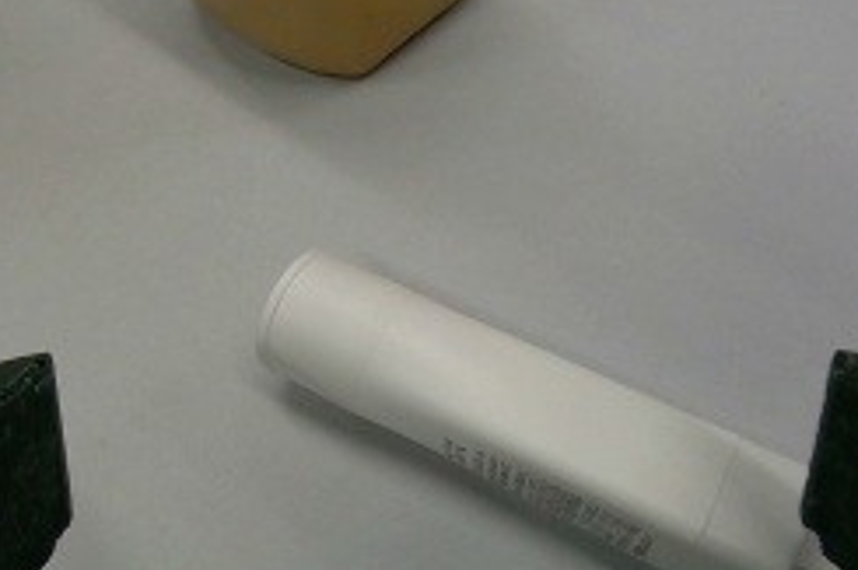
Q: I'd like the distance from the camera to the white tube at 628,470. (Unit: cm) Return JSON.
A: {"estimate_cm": 10.9}
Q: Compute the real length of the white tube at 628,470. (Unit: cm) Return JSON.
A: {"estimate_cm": 8.6}
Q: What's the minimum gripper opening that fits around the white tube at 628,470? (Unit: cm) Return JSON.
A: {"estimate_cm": 2.2}
